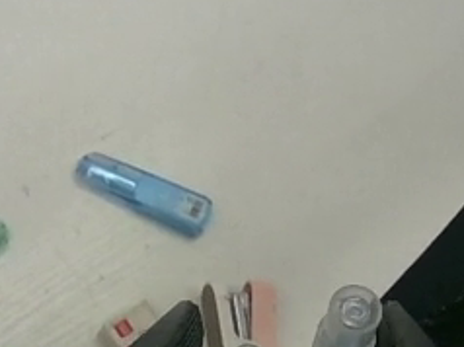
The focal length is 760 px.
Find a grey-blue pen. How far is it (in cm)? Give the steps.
Pixel: (145, 192)
Endpoints: (81, 161), (208, 222)
Size in the image = √((208 − 81)² + (222 − 161)²) = 141 px
Real size ≈ 8.4 cm
Distance = focal length × real size / size in the image = 760 × 8.4 / 141 = 45.3 cm
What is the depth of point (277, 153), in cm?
53.1
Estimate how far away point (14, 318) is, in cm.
41.6
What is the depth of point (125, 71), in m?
0.504
